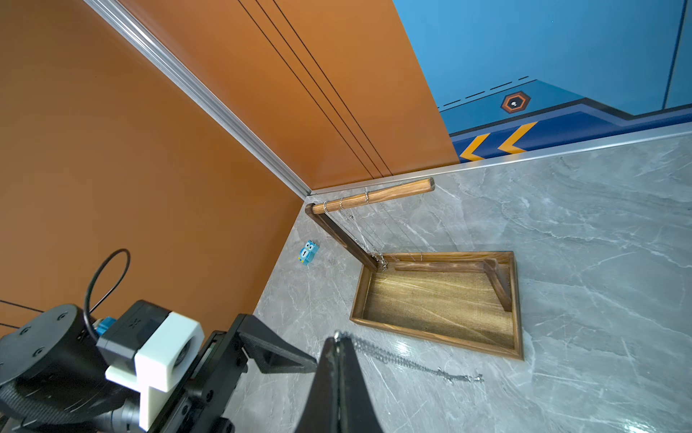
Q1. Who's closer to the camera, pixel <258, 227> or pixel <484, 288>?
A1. pixel <484, 288>

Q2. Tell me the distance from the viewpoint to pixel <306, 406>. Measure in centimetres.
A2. 6.3

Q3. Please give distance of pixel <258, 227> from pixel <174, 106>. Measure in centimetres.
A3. 43.1

